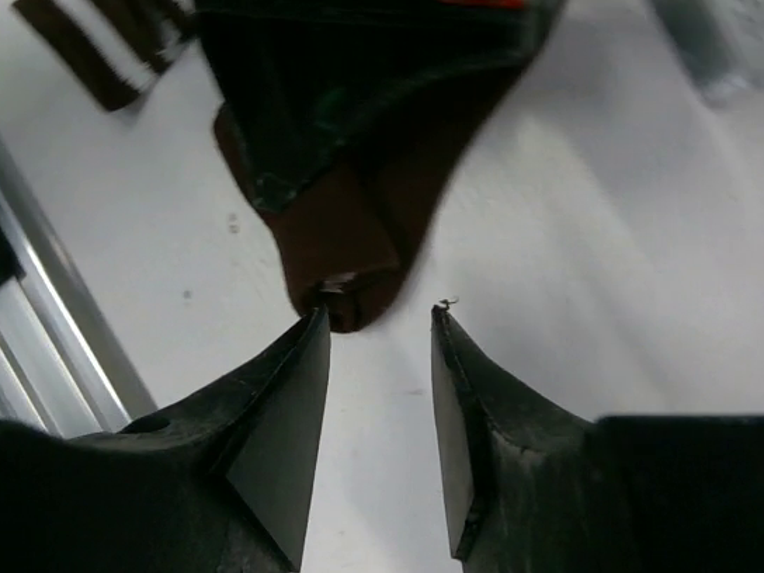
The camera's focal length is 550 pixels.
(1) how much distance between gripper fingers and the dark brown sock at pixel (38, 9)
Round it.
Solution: 23 centimetres
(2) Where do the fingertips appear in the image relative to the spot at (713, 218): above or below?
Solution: below
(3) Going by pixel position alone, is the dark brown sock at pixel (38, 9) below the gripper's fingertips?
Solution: no
